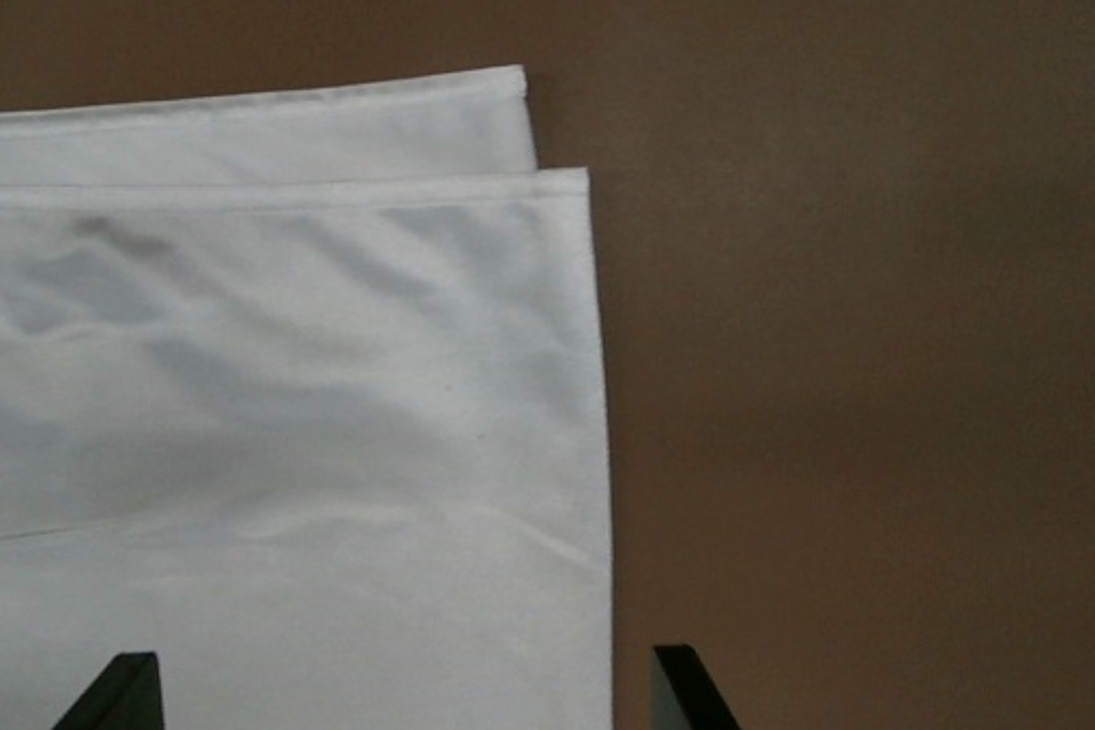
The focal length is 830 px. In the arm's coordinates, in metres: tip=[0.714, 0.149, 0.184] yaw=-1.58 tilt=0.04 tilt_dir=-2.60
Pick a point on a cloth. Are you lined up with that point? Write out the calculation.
Cloth: at (138, 381)
Where the gripper would land: (423, 436)
Error right in the image ≈ -0.115 m
Error up in the image ≈ 0.025 m
Image right, in the arm's axes = (cos(yaw), sin(yaw)) = (cos(-1.58), sin(-1.58)) = (-0.009, -1.000)
Image up, in the arm's axes = (-sin(yaw), cos(yaw)) = (1.000, -0.009)
Move = error right × image right + error up × image up = -0.115 × (-0.009, -1.000) + 0.025 × (1.000, -0.009) = (0.026, 0.115) m
New position = tip + move = (0.714, 0.149) + (0.026, 0.115) = (0.740, 0.264) m
Distance to move = √(0.026² + 0.115²) = 0.118 m
Lined up (within 0.02 m)? 0.118 ≥ 0.02, so no
